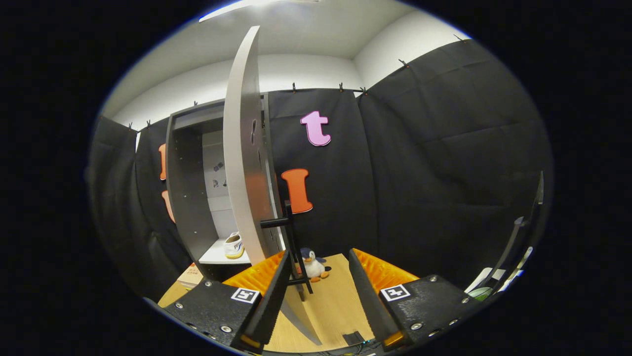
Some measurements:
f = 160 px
Depth of the surface at x=358, y=76 from the viewer? (Unit: inches)
Answer:
54.6 inches
Depth of the surface at x=388, y=77 from the viewer? (Unit: inches)
Answer:
32.4 inches
Depth of the surface at x=368, y=80 from the viewer? (Unit: inches)
Answer:
52.0 inches
Depth of the surface at x=225, y=243 from the viewer? (Unit: inches)
Answer:
18.0 inches
Depth of the surface at x=433, y=188 from the viewer? (Unit: inches)
Answer:
28.4 inches
Depth of the surface at x=417, y=187 from the viewer? (Unit: inches)
Answer:
32.5 inches
